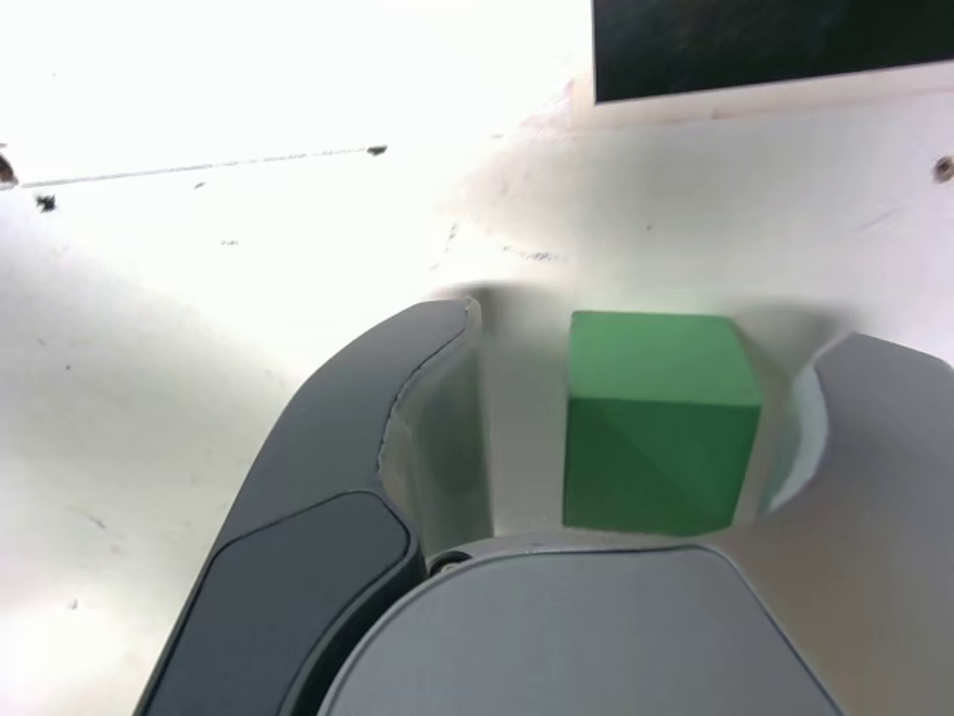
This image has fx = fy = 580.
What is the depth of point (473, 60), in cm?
12.7
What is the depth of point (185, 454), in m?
0.21
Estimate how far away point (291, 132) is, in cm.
14.2
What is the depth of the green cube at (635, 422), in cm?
11.4
